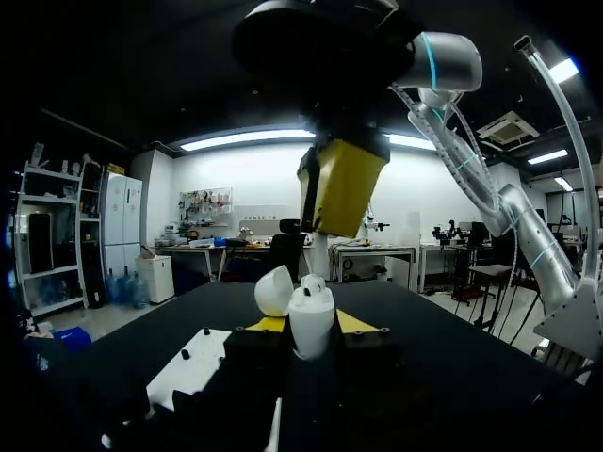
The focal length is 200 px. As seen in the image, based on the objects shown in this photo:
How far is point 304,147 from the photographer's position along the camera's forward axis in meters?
3.166

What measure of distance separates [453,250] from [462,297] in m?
1.256

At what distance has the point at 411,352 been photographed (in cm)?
23.8

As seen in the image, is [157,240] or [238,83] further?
[157,240]

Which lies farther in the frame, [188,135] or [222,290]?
[188,135]

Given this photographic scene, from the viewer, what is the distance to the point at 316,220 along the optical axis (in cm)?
8.3

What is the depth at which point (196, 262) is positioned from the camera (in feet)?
9.429

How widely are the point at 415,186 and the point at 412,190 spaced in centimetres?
11.9

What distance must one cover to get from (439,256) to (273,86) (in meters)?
4.040

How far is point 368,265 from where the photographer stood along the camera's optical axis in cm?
308.1

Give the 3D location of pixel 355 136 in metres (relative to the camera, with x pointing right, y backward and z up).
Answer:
(0.016, -0.070, 0.040)

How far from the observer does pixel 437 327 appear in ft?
0.983

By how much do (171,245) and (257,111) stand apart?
262.4 cm

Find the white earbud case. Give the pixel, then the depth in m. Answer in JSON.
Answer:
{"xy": [311, 325], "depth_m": 0.092}

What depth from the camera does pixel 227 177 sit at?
10.163ft

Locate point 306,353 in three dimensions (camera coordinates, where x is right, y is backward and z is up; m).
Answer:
(-0.005, -0.099, -0.066)

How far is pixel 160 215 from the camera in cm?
282.8

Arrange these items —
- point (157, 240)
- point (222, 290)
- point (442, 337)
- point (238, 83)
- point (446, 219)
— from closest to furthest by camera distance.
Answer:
point (442, 337) < point (222, 290) < point (238, 83) < point (157, 240) < point (446, 219)
